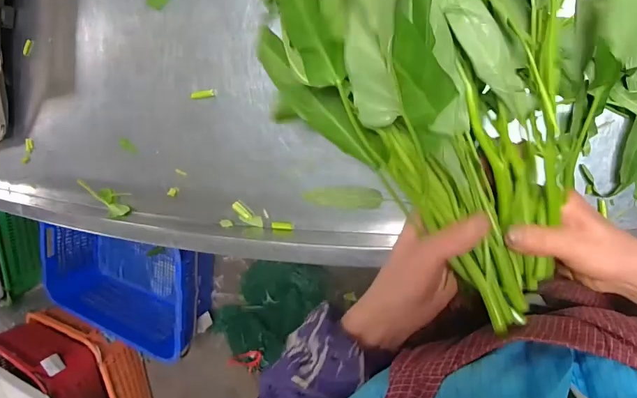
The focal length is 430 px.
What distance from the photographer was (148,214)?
1.679 feet

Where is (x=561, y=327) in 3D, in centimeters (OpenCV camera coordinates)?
(15.5, 9.2, 24.5)

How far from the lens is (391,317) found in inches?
11.63

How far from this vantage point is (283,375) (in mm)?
308

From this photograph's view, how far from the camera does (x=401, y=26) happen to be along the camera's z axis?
0.688 feet

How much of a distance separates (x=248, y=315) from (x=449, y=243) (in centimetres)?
117.8

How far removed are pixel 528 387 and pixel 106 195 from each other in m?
0.51

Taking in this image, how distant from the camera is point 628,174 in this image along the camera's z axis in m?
0.36

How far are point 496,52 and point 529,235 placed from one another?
121mm

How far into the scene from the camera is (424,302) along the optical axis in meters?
0.29

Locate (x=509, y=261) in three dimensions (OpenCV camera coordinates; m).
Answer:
(0.125, 0.045, 0.266)

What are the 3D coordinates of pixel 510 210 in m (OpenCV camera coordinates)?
(0.127, 0.011, 0.269)

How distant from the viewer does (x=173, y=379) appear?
1.48m

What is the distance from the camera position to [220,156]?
476mm

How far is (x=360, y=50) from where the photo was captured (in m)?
0.20
